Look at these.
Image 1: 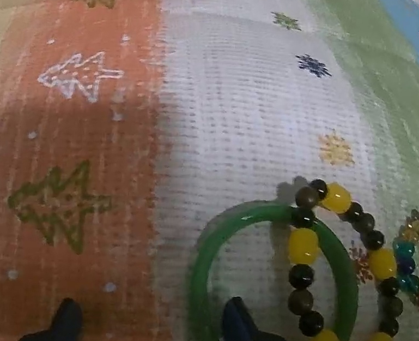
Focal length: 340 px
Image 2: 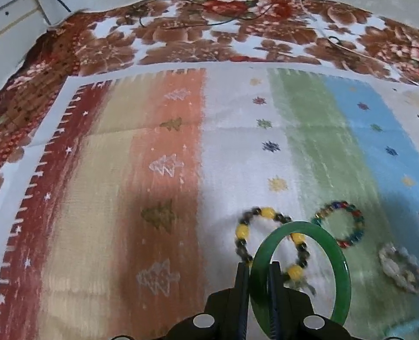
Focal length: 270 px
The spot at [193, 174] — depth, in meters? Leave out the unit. 0.316
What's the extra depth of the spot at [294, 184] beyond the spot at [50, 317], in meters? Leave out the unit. 0.095
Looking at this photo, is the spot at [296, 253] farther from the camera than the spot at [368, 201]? no
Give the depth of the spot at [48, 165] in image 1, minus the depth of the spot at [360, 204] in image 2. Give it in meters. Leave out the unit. -0.145
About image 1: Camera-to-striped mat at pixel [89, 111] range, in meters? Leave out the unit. 0.149
